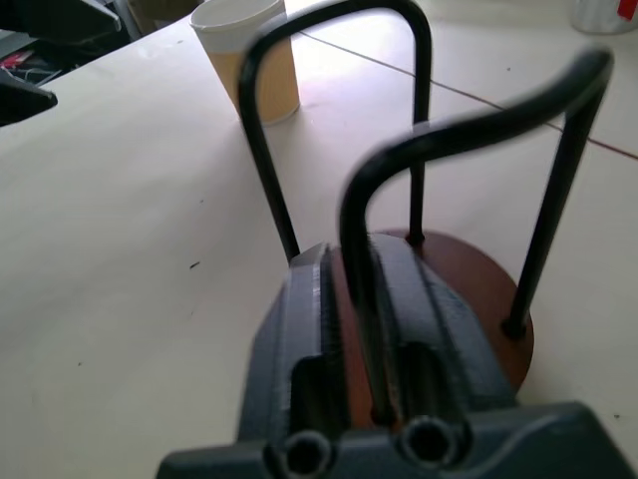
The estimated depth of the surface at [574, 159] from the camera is 10 cm.
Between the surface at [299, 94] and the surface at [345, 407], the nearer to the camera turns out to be the surface at [345, 407].
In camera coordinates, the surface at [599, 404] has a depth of 14 cm.
